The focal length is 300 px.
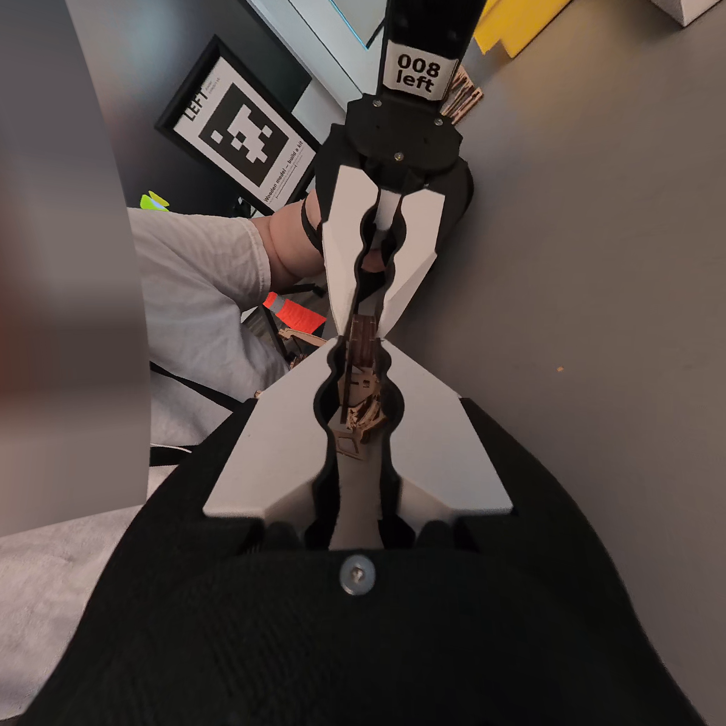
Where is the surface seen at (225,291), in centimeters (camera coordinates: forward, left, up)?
(38.3, 17.2, 9.0)

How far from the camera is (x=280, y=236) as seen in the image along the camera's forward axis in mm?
394

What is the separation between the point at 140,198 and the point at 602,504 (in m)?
1.721

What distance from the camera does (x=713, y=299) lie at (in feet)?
0.364

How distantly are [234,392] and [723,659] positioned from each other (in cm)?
32.8

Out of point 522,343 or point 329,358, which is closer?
point 329,358

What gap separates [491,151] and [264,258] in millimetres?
282

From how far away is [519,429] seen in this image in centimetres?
14.1

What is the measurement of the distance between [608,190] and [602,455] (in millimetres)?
144

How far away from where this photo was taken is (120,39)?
100.5cm

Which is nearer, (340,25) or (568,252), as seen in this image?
(568,252)

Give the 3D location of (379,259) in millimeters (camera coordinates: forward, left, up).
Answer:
(236, -13, 80)

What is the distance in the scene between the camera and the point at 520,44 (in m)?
0.315

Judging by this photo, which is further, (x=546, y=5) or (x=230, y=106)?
(x=230, y=106)

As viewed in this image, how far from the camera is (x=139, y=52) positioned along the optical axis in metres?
1.028

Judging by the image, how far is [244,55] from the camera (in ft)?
3.423

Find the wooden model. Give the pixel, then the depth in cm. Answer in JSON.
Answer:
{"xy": [363, 377], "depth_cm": 14.6}

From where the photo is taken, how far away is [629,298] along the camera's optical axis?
13.2 cm
